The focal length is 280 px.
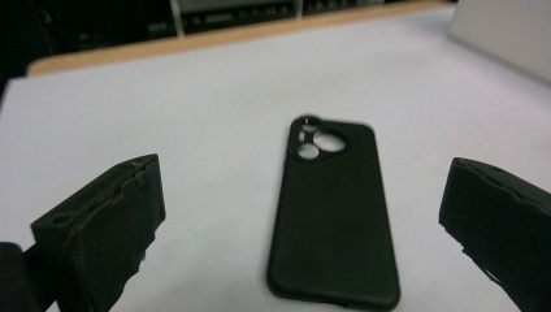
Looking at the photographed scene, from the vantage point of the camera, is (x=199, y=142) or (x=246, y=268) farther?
(x=199, y=142)

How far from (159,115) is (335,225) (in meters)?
0.204

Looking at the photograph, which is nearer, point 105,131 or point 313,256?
point 313,256

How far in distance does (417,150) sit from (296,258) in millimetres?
159

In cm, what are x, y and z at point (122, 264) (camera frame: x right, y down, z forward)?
(-3.7, 2.6, 6.8)

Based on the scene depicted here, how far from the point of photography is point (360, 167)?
0.742 feet

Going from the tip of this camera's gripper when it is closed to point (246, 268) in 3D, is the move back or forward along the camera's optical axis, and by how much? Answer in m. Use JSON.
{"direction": "forward", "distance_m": 0.062}

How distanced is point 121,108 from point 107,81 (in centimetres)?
6.5

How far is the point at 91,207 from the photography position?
6.0 centimetres

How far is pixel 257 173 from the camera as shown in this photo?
231mm

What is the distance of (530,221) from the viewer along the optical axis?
0.210 feet

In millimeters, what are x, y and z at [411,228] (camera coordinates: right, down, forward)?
(96, 51, 199)

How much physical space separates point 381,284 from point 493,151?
0.613 ft

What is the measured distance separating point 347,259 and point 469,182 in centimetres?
10.7

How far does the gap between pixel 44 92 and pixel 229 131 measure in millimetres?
217

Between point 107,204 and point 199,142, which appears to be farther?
point 199,142

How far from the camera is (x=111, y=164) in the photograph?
23.3 cm

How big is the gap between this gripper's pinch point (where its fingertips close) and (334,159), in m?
0.124

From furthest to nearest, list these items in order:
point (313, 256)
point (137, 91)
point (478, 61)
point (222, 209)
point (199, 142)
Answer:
point (478, 61), point (137, 91), point (199, 142), point (222, 209), point (313, 256)

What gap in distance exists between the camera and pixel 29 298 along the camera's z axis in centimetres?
4.7

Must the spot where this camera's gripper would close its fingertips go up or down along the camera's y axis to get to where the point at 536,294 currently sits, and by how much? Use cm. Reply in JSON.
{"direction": "down", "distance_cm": 2.4}

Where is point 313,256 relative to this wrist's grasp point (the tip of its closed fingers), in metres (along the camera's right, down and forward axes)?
(0.014, 0.054, 0.059)

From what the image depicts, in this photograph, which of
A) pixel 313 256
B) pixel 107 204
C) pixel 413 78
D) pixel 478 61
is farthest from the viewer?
pixel 478 61

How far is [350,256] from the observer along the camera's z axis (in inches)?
6.80

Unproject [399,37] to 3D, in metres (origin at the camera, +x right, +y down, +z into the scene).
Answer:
(0.194, -0.187, 0.438)

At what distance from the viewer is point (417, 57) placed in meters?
0.389

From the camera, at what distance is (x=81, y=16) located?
156.7 centimetres
